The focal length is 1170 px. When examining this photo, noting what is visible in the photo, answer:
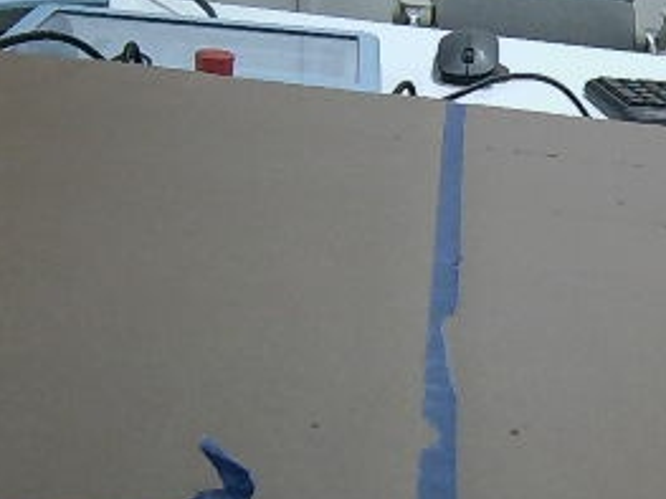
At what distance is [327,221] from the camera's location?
46.2 cm

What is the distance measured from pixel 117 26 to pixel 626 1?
1.522 m

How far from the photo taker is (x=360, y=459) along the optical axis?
30.6cm

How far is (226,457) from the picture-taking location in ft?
0.903

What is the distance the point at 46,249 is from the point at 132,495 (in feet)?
0.502

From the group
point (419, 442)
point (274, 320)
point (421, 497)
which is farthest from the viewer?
point (274, 320)

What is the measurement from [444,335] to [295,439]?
0.268 feet

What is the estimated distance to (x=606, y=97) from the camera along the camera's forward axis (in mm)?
1041

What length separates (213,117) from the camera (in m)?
0.577

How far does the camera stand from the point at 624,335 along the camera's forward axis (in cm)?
38.6

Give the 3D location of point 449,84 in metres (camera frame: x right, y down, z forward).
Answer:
(0.107, -0.151, 1.085)

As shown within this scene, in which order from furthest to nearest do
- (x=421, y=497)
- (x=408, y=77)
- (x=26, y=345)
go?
(x=408, y=77), (x=26, y=345), (x=421, y=497)

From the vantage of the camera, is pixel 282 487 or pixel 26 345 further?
pixel 26 345

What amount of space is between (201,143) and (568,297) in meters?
0.200

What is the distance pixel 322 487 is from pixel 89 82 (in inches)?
14.34

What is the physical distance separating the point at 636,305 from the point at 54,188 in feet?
0.745

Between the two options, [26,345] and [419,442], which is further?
[26,345]

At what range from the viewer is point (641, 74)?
3.944 feet

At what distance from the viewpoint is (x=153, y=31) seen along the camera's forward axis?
104.4 centimetres

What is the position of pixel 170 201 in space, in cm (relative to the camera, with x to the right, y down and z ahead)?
(-6.2, -1.8, 46.9)

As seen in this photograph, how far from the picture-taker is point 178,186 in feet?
1.590

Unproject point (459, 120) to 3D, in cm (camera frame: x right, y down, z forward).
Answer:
(6.5, -6.7, 60.5)

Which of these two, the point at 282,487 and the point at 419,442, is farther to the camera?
the point at 419,442
